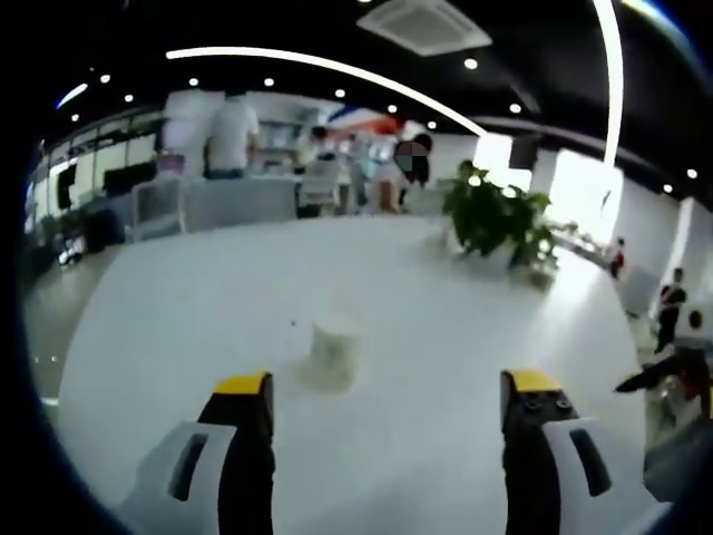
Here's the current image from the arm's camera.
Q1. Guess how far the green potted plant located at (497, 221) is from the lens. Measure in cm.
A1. 56.0cm.

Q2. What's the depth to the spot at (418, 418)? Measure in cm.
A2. 22.4cm.

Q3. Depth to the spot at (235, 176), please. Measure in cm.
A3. 168.5cm.

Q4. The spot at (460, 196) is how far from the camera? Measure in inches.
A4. 24.5in.

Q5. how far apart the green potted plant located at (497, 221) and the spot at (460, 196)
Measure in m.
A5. 0.129m.

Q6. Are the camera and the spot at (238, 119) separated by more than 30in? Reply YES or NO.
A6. YES.

